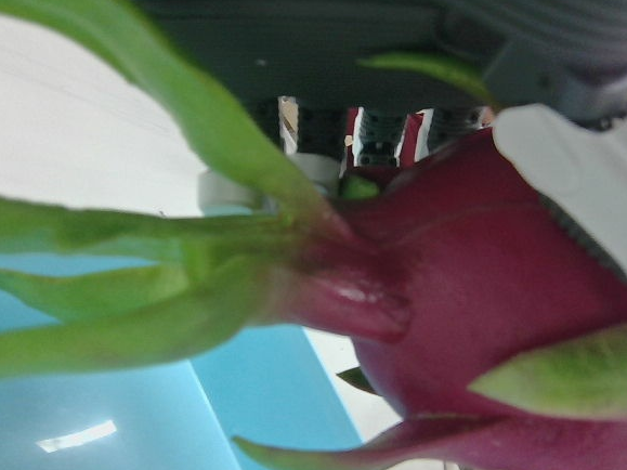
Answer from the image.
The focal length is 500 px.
Looking through the camera, the fruit seen at (499, 304) is about 9 cm away.
The distance between the lens and point (434, 247) is 9 cm.
By my estimate, point (358, 313) is 9 cm from the camera.
The photo places point (464, 203) at a depth of 10 cm.
From the viewpoint of this photo, point (614, 393) is 8 cm away.
